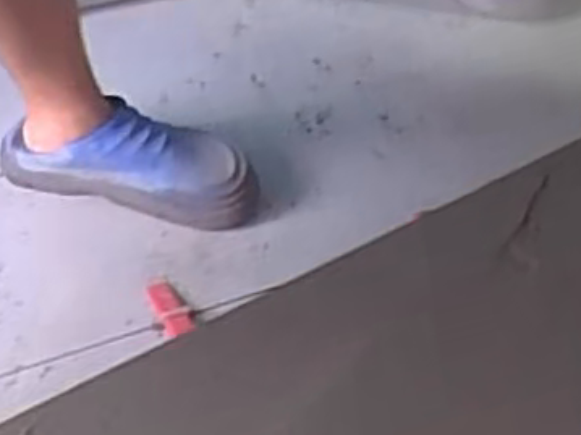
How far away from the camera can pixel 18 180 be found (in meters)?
1.12

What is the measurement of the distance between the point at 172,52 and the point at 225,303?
0.43 metres

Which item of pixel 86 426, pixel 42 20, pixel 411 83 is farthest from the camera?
pixel 411 83

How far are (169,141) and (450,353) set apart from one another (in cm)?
48.3

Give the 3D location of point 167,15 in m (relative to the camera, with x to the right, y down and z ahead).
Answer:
(-0.157, -0.257, 1.350)

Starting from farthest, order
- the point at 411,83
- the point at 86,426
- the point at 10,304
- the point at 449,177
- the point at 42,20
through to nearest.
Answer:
the point at 411,83 → the point at 449,177 → the point at 10,304 → the point at 42,20 → the point at 86,426

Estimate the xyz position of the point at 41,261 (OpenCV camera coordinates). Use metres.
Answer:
(-0.240, 0.042, 1.040)

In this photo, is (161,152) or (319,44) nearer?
(161,152)

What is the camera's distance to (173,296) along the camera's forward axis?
1.00 metres

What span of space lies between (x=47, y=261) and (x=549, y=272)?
0.53 meters

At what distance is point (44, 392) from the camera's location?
94.0cm

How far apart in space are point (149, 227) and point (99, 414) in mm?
472

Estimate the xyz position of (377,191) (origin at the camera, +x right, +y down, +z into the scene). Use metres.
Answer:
(0.091, -0.027, 1.123)

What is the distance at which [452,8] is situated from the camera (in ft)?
4.59

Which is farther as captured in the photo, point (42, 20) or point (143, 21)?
point (143, 21)

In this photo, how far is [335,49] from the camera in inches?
52.16

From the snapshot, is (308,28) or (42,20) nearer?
(42,20)

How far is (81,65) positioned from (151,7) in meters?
0.41

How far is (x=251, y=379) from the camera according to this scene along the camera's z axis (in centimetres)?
64.5

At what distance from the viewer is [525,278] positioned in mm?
702

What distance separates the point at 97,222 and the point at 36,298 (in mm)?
115

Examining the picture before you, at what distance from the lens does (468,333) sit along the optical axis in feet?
2.15

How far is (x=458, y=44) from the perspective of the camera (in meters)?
1.39
